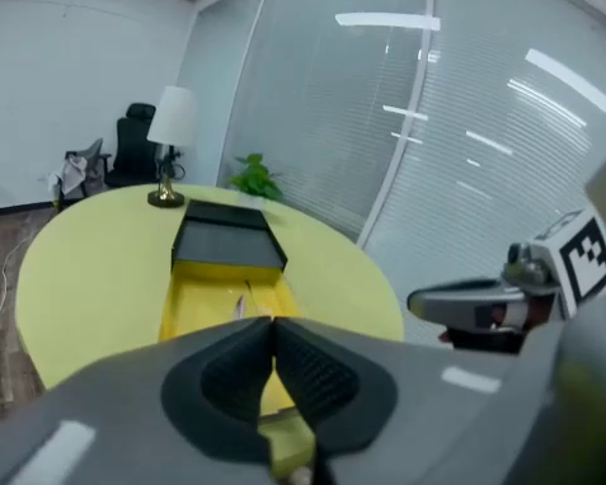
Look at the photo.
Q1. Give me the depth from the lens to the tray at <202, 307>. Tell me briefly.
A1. About 270 millimeters.

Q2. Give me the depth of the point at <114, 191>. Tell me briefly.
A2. About 470 millimeters.

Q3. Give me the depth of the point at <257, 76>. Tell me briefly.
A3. About 934 millimeters.

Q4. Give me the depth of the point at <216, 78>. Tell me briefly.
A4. About 1087 millimeters.

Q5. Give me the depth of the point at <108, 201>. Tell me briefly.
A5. About 403 millimeters.

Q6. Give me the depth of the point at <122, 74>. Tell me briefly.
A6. About 938 millimeters.

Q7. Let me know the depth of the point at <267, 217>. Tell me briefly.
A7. It's 739 millimeters away.

